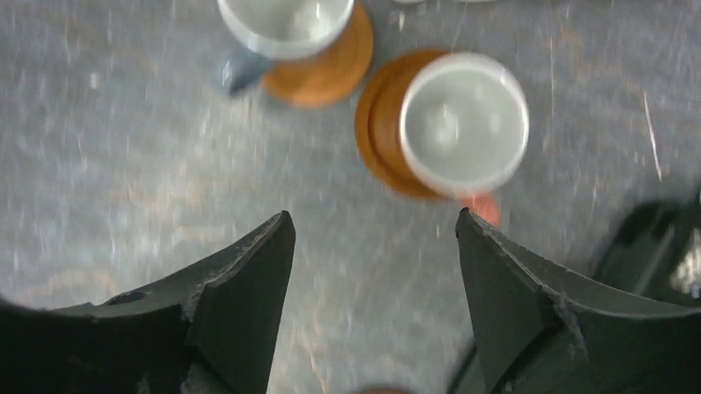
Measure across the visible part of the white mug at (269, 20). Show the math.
True size: about 6.1 cm
Edges: (224, 20), (348, 20)
Size in the image = 348 - 224 = 124 px
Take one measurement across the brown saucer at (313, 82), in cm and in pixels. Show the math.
True size: about 7.9 cm
Edges: (286, 101), (372, 33)
Size in the image = sqrt((372 - 286)^2 + (101 - 33)^2) = 110 px
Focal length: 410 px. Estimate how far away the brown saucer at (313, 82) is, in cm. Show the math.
Depth = focal length * true size / size in the image = 410 * 7.9 / 110 = 29.4 cm
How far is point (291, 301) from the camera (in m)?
0.304
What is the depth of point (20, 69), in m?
0.280
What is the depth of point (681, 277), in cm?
26.9
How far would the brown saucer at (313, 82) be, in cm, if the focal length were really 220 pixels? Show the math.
Depth = focal length * true size / size in the image = 220 * 7.9 / 110 = 15.8 cm
